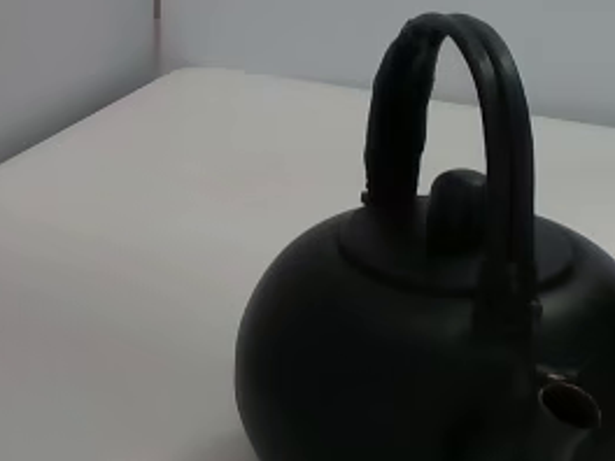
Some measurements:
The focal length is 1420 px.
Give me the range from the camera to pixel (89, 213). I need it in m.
0.68 m from the camera.
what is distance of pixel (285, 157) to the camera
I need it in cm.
Depth: 77 cm.
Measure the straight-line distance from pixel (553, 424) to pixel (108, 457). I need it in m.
Close to 0.17 m.
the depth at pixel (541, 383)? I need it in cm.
That's 36 cm.
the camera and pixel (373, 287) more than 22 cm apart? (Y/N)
Y
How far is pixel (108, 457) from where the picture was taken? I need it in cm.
Depth: 48 cm.
